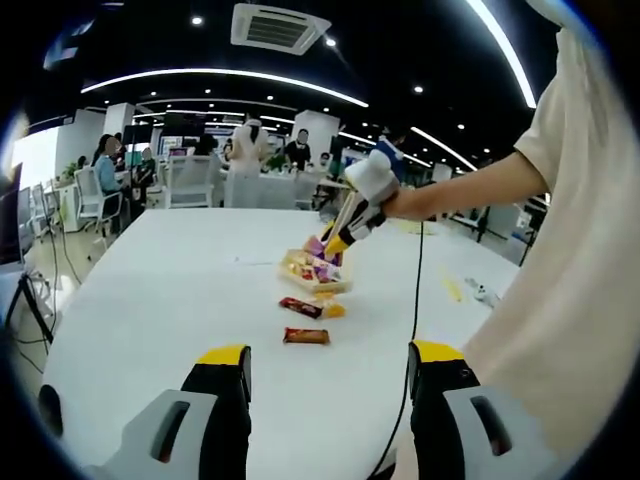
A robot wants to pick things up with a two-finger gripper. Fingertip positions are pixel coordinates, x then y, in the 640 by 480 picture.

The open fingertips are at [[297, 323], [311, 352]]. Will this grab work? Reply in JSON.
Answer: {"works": true}

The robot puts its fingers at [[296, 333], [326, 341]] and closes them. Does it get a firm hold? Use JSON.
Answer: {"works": false, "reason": "too_narrow"}

